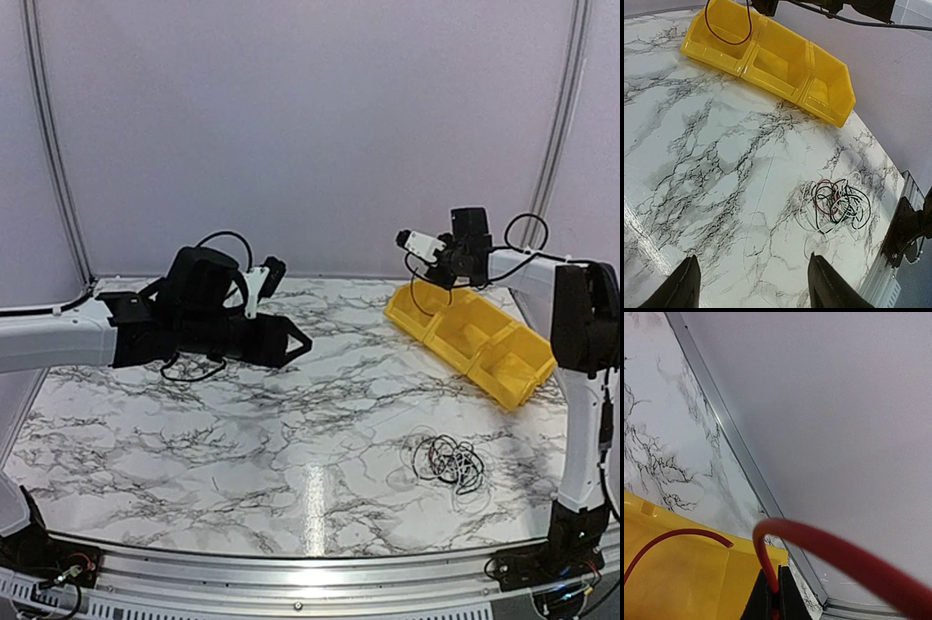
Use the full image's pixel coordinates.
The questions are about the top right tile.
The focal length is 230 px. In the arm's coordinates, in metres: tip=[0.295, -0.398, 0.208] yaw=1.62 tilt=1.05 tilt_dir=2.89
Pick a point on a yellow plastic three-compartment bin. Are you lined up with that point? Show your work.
Yellow plastic three-compartment bin: at (768, 84)
Going straight down, the gripper lands at: (681, 269)
Offset right in the image ≈ 0.114 m
Offset up in the image ≈ 0.312 m
Image right, in the arm's axes = (cos(yaw), sin(yaw)) = (cos(1.62), sin(1.62)) = (-0.049, 0.999)
Image up, in the arm's axes = (-sin(yaw), cos(yaw)) = (-0.999, -0.049)
Move = offset right · image right + offset up · image up = 0.114 · (-0.049, 0.999) + 0.312 · (-0.999, -0.049) = (-0.317, 0.099) m
Goal = tip + move = (0.295, -0.398) + (-0.317, 0.099) = (-0.022, -0.299) m
Length of the move = √((-0.317)² + 0.099²) = 0.332 m
Lined up (within 0.02 m)? 0.332 ≥ 0.02, so no
